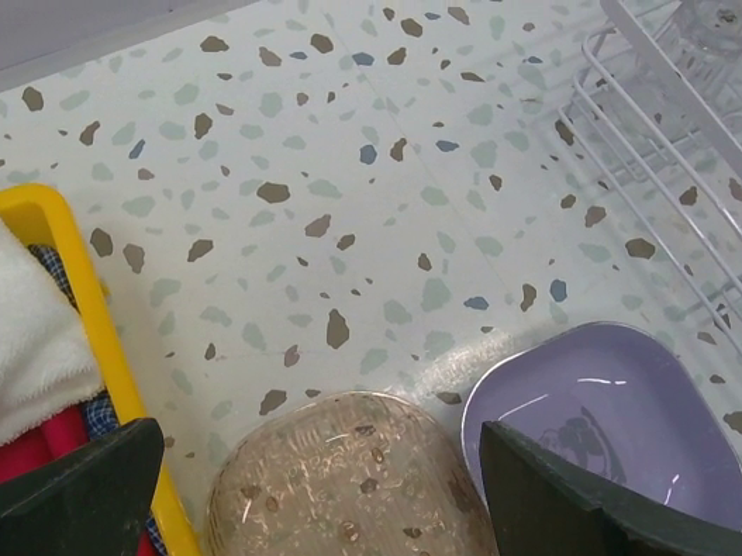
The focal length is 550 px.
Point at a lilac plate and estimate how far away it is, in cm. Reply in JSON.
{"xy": [601, 394], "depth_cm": 33.7}
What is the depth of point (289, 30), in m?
0.402
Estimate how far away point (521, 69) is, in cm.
41.1
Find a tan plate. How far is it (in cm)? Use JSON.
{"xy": [351, 538], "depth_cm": 30.4}
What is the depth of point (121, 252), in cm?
34.1
